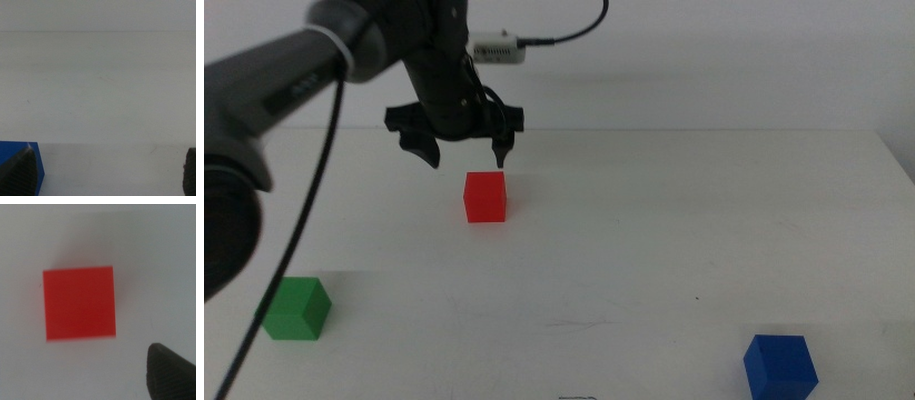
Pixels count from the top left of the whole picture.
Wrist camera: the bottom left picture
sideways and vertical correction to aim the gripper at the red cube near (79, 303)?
right: 0.5cm and up: 1.0cm
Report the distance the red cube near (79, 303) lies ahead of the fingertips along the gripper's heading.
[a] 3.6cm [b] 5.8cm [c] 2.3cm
[b]
